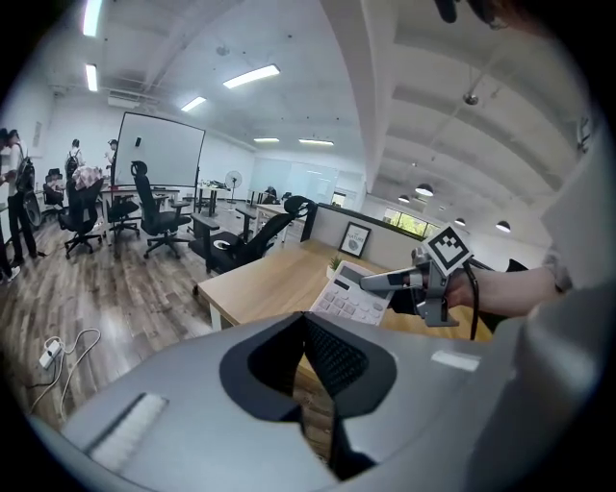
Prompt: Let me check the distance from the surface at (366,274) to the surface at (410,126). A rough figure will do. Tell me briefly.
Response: Somewhere around 516 cm.

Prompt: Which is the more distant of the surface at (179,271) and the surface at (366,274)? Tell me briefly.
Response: The surface at (179,271), by depth.

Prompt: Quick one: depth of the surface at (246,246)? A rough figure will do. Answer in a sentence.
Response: Its depth is about 98 cm.

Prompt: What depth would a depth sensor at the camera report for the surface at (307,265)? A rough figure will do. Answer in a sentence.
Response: The depth is 63 cm.

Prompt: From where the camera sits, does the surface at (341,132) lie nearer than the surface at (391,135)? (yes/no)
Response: No

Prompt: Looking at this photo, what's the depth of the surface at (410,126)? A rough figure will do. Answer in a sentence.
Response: It's about 286 cm away.

